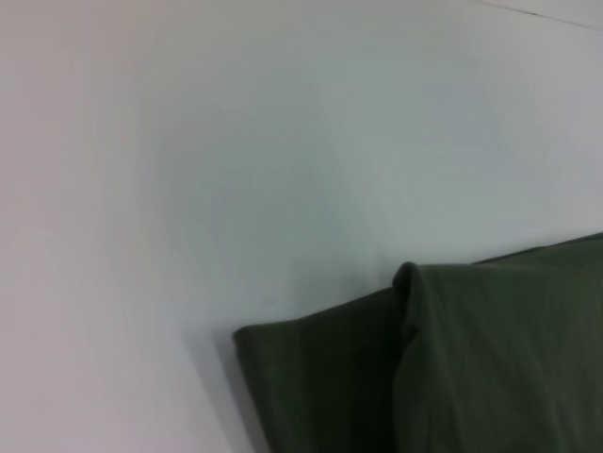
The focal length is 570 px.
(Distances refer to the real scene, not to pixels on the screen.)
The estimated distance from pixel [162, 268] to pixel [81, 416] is 6 cm.
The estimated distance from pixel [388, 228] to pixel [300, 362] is 10 cm.
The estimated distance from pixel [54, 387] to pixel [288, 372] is 8 cm.
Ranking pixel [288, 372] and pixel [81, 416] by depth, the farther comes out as pixel [288, 372].
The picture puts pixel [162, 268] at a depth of 22 cm.
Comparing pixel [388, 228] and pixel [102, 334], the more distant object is pixel [388, 228].
